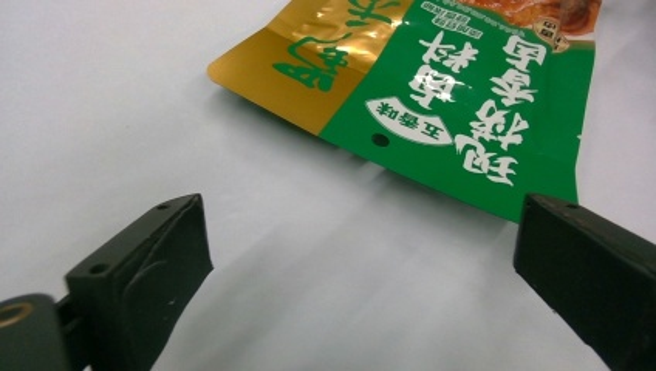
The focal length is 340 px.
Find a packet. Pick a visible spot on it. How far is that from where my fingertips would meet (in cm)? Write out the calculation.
Where the fingertips would meet: at (356, 207), depth ~ 11.4 cm
Packet: at (438, 84), depth ~ 16.4 cm
Ahead = object depth - fingertip depth = 16.4 - 11.4 = 5.0 cm
Right of the fingertips ~ 4.5 cm
Down from the fingertips ~ -5.7 cm
Distance = sqrt(ahead**2 + right**2 + down**2) = sqrt(5.0**2 + 4.5**2 + (-5.7)**2) = 8.8 cm
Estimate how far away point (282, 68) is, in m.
0.16
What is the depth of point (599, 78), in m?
0.20
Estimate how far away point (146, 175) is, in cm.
14.0
